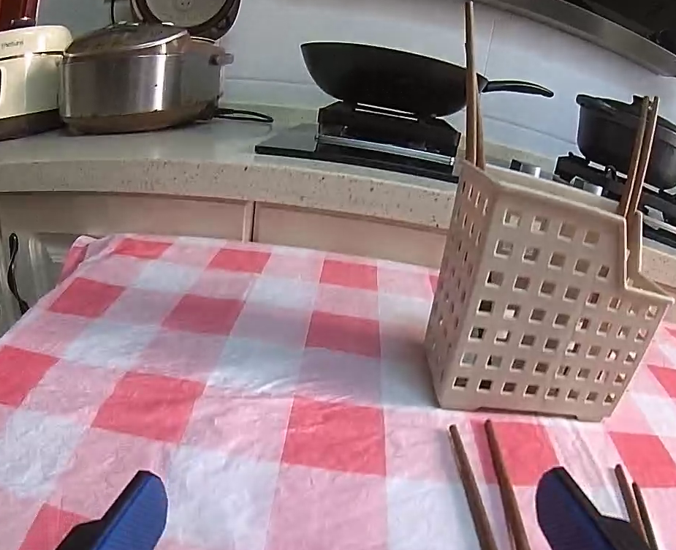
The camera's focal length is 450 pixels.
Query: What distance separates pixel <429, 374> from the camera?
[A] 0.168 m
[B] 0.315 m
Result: B
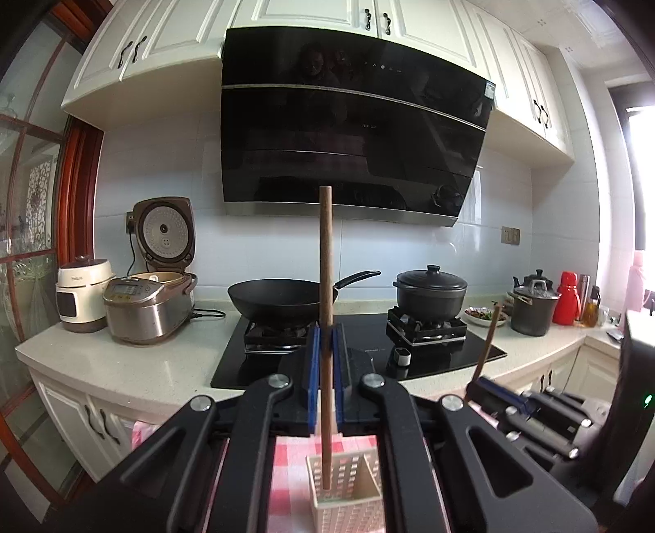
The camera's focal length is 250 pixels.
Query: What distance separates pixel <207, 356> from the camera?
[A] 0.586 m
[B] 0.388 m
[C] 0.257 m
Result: A
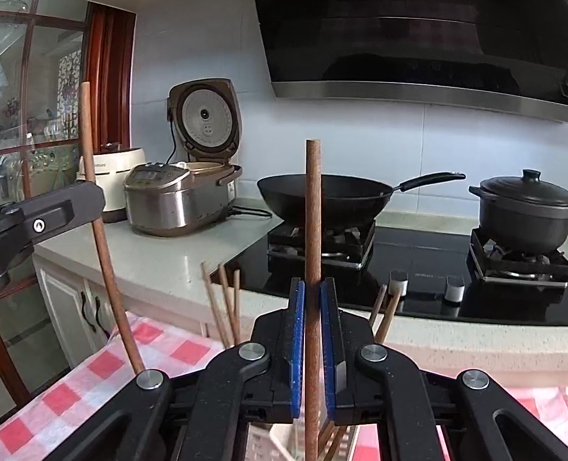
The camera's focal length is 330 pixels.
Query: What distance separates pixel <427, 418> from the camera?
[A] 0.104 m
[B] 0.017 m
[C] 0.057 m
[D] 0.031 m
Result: C
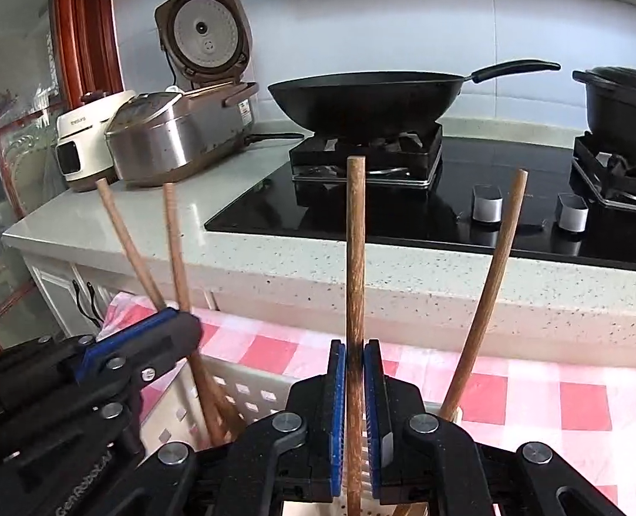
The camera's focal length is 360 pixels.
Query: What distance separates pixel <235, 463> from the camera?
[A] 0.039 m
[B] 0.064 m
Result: B
